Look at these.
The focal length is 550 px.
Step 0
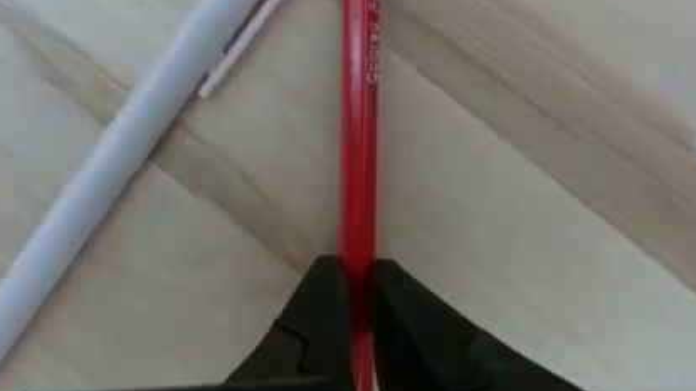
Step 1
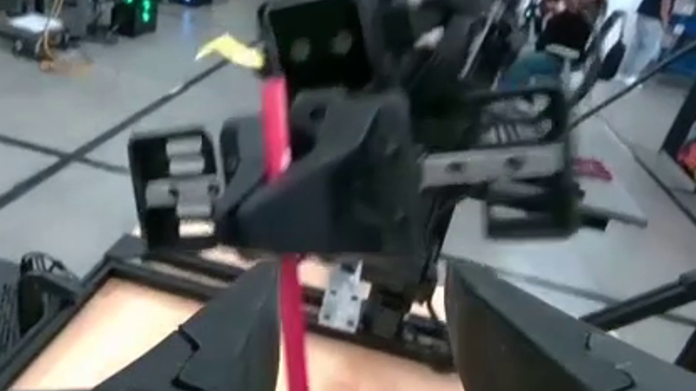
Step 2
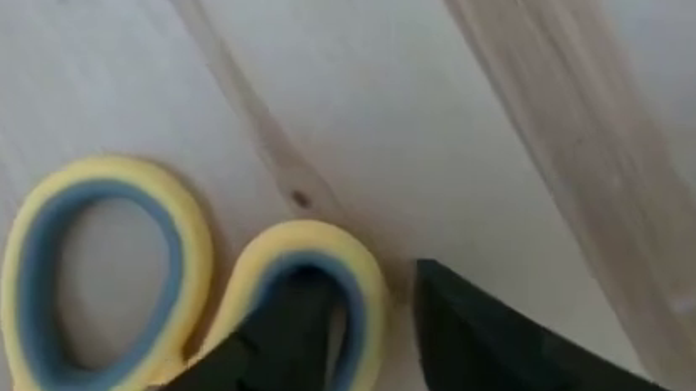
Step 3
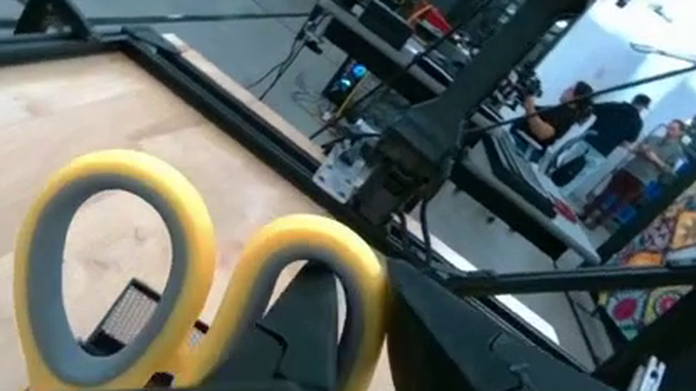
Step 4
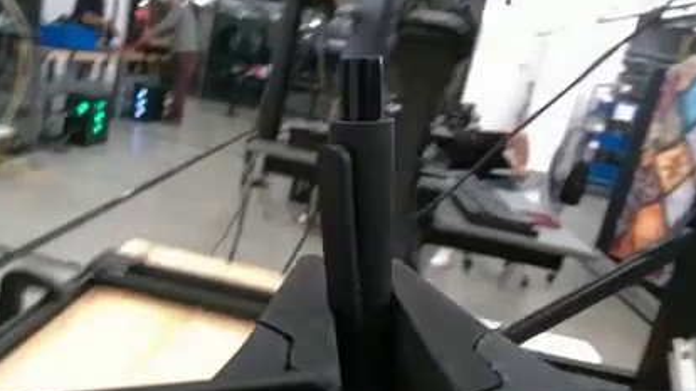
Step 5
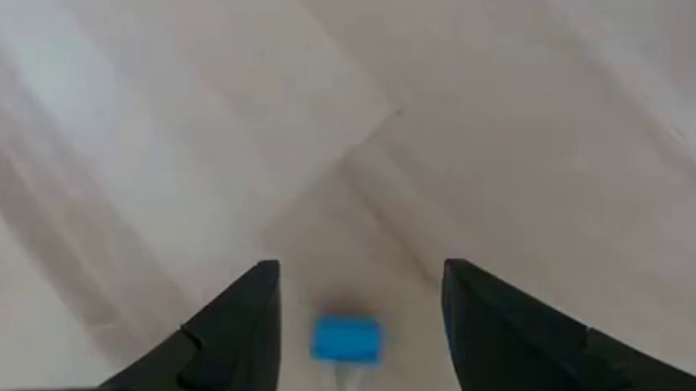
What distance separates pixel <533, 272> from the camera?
12.9 cm
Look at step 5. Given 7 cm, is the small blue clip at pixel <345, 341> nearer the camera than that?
nope
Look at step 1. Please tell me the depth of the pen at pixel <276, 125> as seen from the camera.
15.8 cm
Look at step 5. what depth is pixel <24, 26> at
13.2 cm
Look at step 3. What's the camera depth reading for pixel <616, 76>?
452.1 cm
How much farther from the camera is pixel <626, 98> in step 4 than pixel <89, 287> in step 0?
475.2 cm
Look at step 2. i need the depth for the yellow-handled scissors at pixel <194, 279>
9.2 cm
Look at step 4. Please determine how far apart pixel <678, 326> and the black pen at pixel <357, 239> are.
74.0 cm
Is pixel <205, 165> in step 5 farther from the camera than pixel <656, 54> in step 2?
yep
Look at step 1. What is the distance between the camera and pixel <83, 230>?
214.8 cm
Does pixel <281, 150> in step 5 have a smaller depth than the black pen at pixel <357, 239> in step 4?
nope
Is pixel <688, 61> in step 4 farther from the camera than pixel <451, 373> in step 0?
yep
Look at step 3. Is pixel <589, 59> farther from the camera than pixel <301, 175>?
yep
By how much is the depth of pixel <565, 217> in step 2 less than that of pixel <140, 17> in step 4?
499.6 cm
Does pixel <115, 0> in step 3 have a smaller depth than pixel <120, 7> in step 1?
yep
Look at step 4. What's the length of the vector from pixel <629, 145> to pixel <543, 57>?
105.6 cm
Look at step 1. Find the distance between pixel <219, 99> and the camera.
374.9 cm
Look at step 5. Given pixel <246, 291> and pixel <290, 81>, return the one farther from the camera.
pixel <290, 81>
